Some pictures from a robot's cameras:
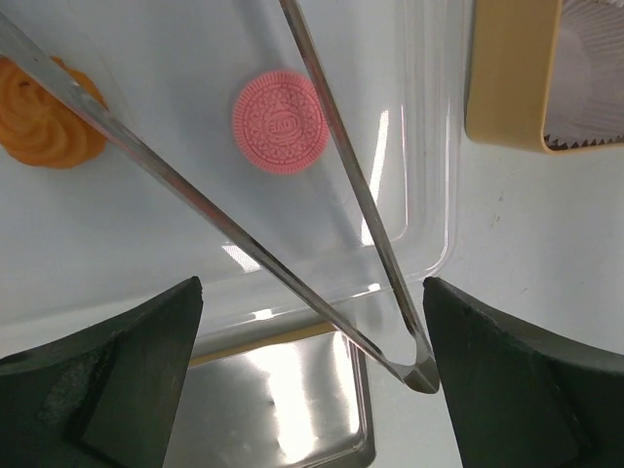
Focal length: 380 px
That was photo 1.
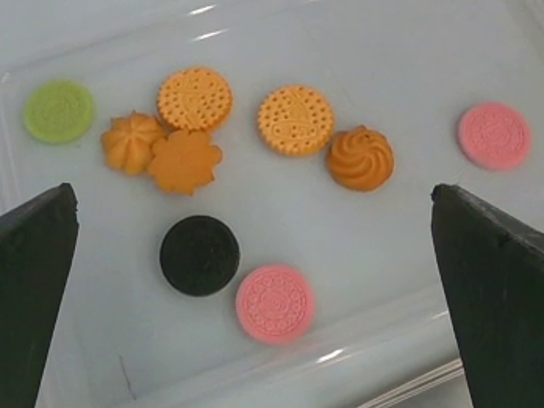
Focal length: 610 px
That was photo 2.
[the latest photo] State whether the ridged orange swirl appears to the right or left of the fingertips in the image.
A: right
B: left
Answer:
A
